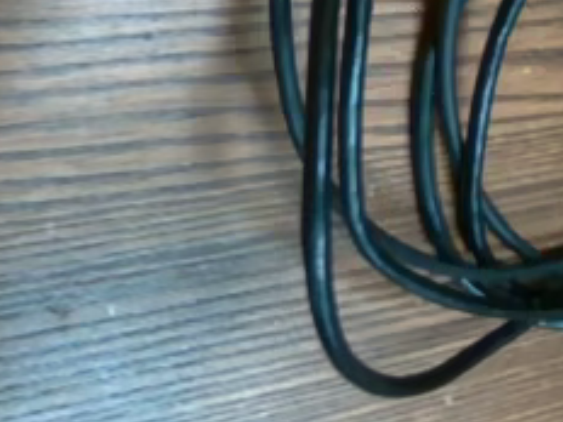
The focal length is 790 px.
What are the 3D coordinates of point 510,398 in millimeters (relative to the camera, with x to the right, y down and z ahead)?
(67, 55, 223)

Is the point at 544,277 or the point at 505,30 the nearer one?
the point at 505,30

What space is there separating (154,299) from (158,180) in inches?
1.07

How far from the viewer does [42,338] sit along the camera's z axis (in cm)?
17.2

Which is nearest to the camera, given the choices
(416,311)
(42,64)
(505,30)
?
(42,64)

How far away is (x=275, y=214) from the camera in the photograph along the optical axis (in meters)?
0.180

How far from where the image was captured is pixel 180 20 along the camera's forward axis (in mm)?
160

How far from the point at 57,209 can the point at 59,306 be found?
0.071ft

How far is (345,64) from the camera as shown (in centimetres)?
16.7

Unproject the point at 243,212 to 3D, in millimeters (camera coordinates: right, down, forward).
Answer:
(-8, 0, 177)

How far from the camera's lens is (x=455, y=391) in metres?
0.215

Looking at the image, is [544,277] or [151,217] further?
[544,277]

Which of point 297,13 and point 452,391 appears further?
point 452,391

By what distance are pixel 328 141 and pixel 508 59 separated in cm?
5.3

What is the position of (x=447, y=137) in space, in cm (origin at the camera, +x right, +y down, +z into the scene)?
(4.0, -1.7, 18.5)

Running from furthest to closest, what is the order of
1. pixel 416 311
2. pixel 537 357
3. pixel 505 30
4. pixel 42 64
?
pixel 537 357 > pixel 416 311 > pixel 505 30 > pixel 42 64

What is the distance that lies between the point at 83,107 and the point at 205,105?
0.024 metres

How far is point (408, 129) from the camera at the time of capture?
0.604 ft

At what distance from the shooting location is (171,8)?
6.25 inches

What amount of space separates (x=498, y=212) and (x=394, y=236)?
0.030m

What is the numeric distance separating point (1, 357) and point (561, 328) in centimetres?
14.0

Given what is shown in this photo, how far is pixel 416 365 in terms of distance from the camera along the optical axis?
0.679 ft

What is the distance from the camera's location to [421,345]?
0.674 feet
